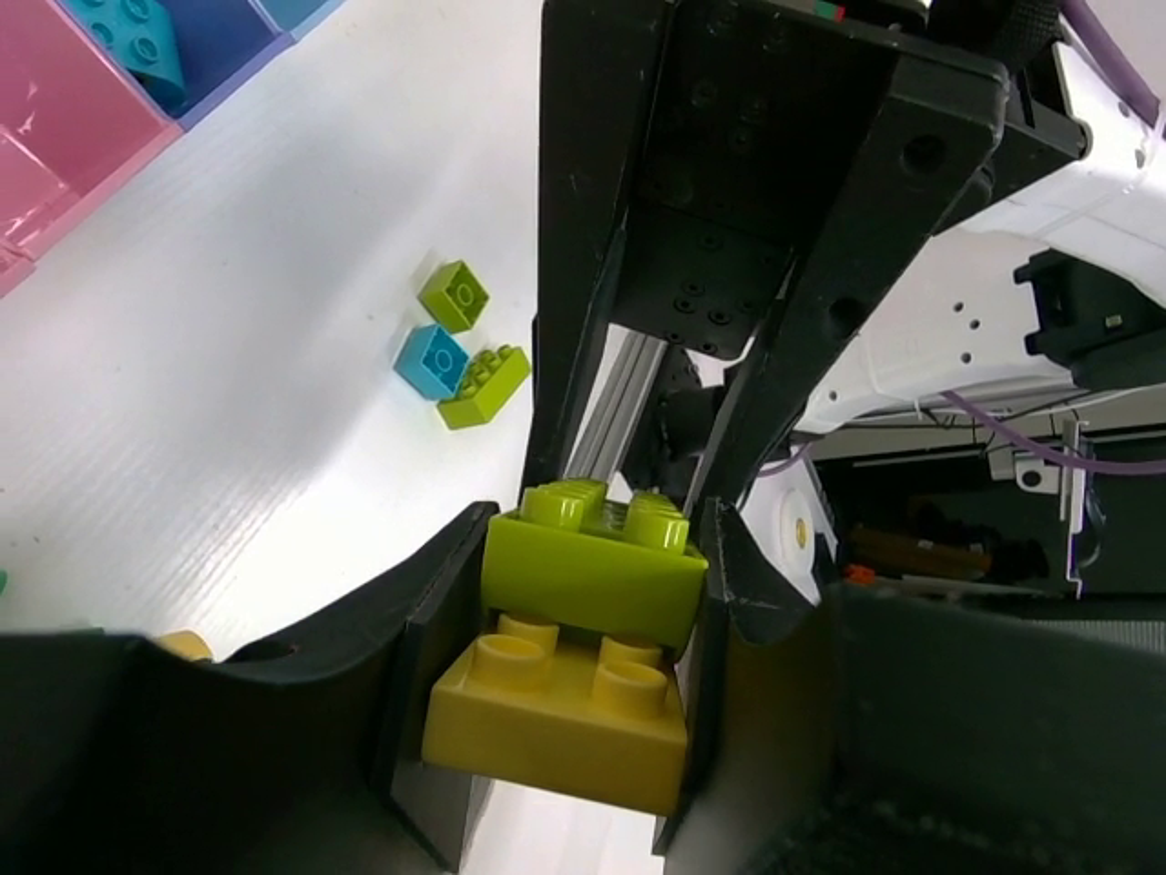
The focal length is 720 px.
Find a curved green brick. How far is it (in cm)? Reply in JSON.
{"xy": [456, 299], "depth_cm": 43.9}
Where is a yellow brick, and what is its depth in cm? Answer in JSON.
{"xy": [532, 710], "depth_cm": 8.6}
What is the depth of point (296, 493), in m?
0.35
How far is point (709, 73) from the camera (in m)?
0.14
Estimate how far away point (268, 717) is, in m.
0.05
